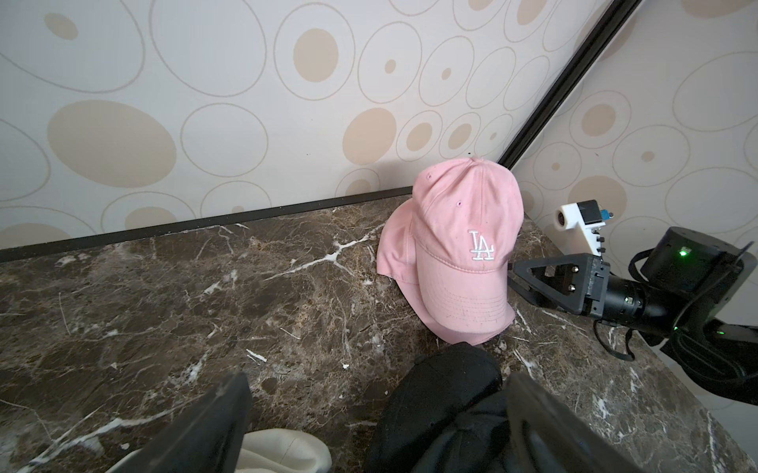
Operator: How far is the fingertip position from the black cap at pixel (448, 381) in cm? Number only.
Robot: 21.3
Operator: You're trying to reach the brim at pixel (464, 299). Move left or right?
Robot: right
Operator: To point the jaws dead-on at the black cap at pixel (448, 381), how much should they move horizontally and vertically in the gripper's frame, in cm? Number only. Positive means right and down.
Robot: 7.5, 16.1
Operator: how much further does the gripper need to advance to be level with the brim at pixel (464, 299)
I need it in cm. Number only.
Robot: 20.7
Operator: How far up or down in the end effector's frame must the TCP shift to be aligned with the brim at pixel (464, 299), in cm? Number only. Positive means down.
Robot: 13.5
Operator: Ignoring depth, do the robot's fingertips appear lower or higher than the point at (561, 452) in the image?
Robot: higher
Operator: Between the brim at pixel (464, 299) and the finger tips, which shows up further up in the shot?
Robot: the brim at pixel (464, 299)
